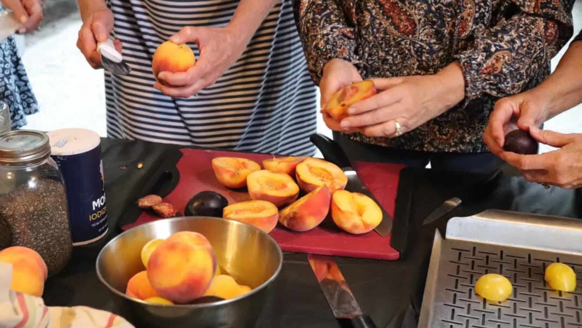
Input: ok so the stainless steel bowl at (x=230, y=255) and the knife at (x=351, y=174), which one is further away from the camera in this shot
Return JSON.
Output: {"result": "knife"}
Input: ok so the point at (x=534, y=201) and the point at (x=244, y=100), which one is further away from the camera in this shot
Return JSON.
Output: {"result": "point at (x=244, y=100)"}
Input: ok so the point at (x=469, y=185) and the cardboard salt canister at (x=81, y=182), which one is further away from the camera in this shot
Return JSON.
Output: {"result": "point at (x=469, y=185)"}
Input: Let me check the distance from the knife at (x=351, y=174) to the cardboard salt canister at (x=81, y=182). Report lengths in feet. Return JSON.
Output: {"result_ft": 1.4}
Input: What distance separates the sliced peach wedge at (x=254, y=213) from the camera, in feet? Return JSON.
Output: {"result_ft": 4.6}
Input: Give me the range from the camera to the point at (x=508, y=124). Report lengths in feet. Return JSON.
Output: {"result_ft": 5.0}
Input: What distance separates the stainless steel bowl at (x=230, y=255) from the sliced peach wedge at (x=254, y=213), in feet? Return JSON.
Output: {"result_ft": 0.5}
